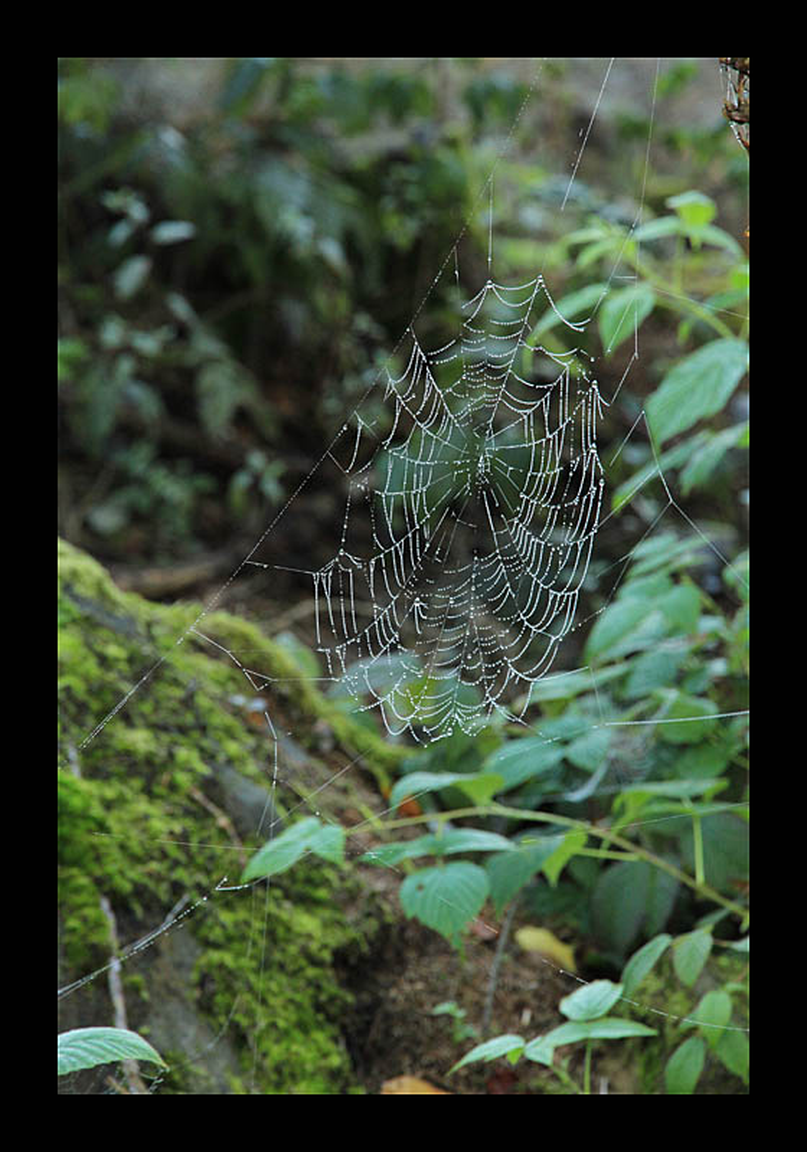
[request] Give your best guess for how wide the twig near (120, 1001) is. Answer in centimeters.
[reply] 0.7 cm
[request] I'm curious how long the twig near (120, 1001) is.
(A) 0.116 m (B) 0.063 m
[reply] (A)
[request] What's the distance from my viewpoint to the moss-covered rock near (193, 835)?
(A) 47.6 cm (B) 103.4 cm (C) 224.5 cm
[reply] (B)
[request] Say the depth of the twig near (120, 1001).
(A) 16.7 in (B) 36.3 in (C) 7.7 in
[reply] (B)
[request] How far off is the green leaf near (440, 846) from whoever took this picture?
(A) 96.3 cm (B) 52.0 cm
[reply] (A)
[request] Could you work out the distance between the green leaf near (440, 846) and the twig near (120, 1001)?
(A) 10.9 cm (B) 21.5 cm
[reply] (B)
